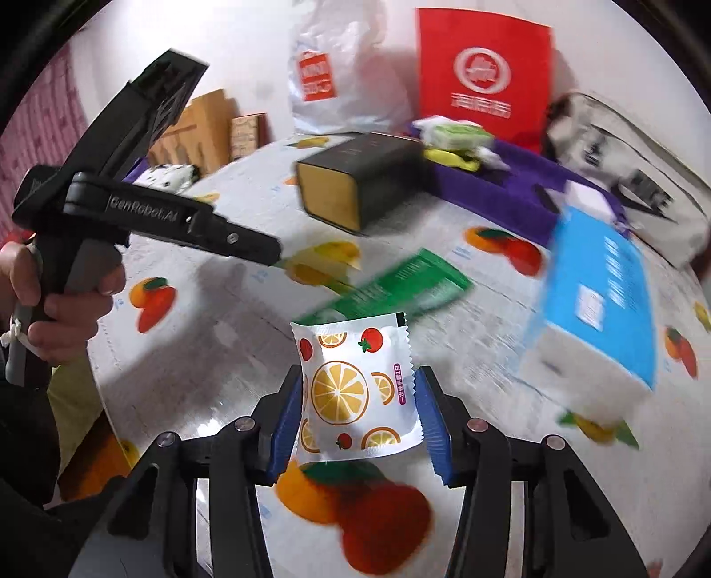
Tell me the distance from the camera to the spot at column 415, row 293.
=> 0.19m
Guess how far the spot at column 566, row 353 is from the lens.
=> 0.11m
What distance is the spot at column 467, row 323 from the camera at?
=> 0.18m
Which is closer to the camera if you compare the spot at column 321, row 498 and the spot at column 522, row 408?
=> the spot at column 321, row 498
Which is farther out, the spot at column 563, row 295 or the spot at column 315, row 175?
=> the spot at column 315, row 175
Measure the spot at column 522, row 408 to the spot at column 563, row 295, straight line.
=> 0.07m
